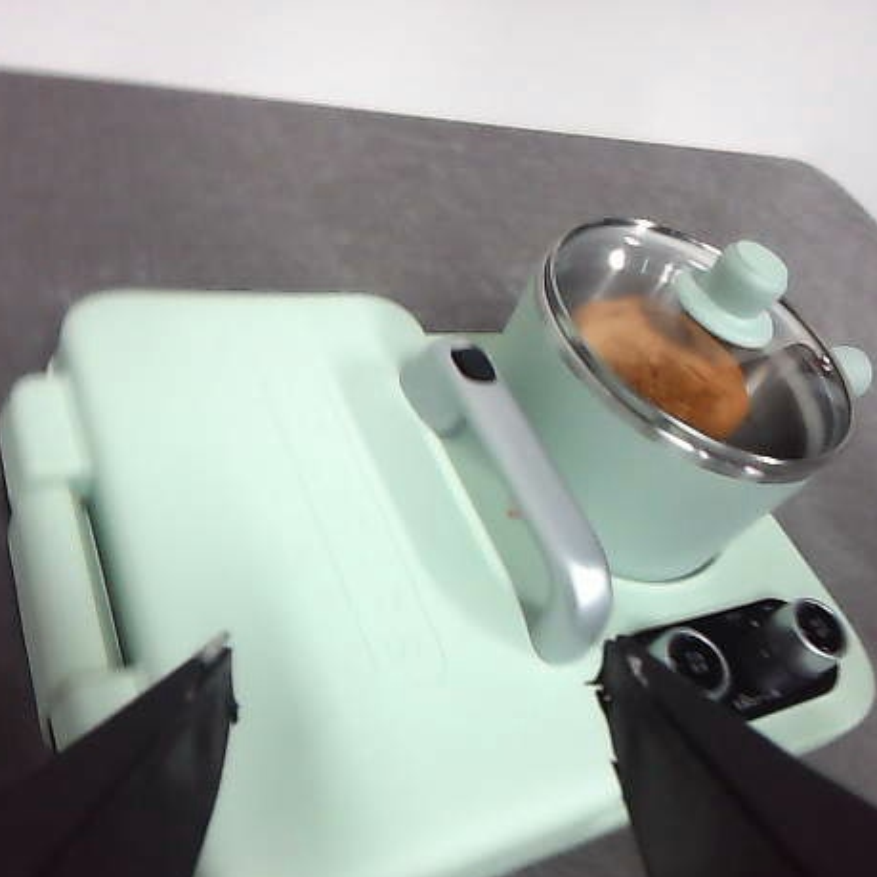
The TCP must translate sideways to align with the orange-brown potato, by 11.0 centimetres to the right.
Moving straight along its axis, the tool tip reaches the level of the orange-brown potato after 28.1 centimetres.
